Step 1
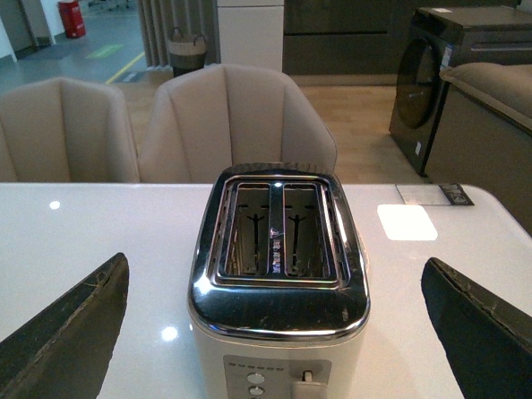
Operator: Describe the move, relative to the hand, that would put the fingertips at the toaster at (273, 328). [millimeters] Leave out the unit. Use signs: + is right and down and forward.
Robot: [13, 150, 99]
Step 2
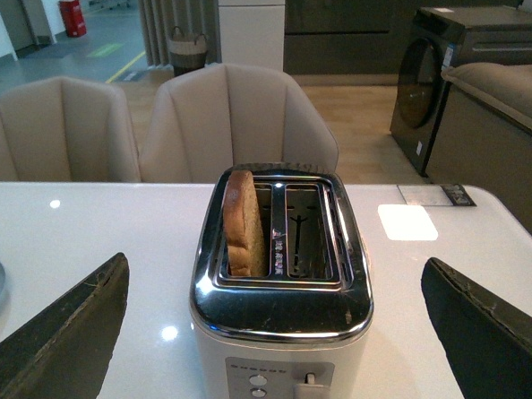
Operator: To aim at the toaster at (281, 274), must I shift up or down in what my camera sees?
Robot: down
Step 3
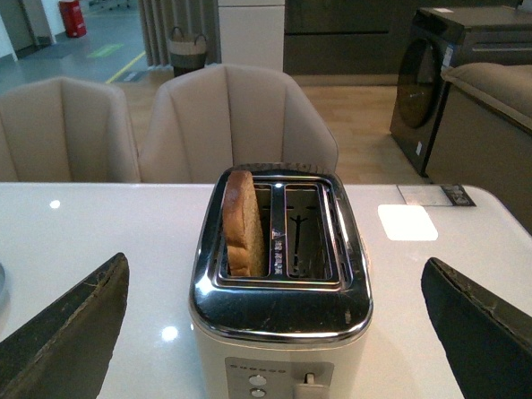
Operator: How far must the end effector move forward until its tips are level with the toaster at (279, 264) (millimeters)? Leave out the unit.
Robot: 162
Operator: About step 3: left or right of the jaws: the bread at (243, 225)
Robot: left
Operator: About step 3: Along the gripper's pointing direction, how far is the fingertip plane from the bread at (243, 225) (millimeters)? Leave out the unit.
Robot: 178
